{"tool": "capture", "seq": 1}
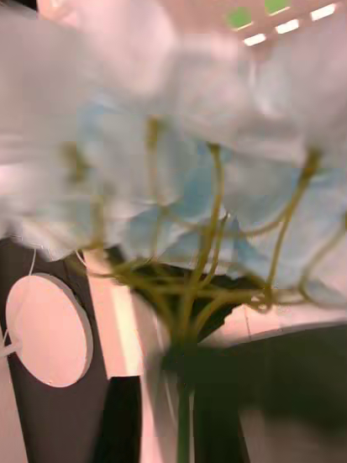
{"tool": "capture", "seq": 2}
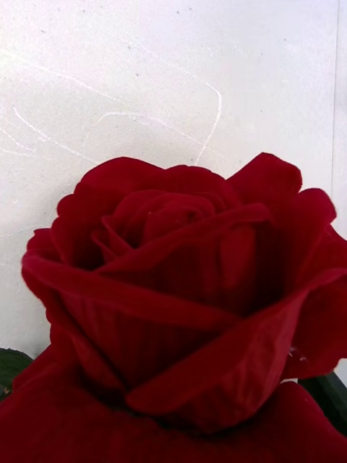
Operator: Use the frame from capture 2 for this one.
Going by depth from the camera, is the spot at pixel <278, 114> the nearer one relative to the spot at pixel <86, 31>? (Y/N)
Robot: N
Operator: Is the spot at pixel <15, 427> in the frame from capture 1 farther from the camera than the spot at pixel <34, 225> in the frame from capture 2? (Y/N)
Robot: Y
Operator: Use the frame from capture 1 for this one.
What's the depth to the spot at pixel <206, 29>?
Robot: 21.8 centimetres
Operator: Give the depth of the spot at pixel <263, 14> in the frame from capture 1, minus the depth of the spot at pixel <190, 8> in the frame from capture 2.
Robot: 11.2 centimetres
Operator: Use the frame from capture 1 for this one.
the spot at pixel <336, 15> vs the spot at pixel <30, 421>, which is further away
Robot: the spot at pixel <30, 421>
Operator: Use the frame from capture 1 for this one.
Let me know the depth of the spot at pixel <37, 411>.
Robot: 51.8 centimetres
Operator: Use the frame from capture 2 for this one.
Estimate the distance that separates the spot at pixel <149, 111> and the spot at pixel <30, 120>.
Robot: 4.3 centimetres
